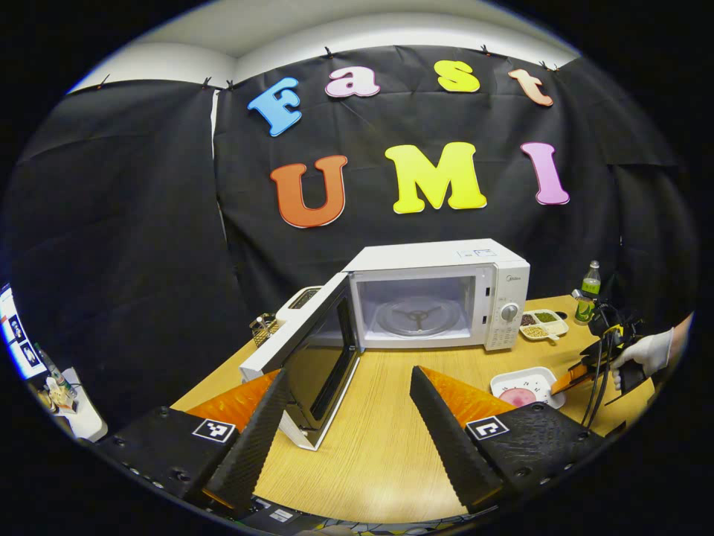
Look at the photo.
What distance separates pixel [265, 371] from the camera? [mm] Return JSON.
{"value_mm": 206}
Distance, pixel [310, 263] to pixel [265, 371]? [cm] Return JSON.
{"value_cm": 67.9}
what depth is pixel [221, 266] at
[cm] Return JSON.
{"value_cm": 83.9}
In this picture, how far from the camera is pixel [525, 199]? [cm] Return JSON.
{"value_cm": 68.3}
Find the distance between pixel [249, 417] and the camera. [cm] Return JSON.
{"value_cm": 8.1}
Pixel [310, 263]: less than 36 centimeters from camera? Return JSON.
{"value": false}
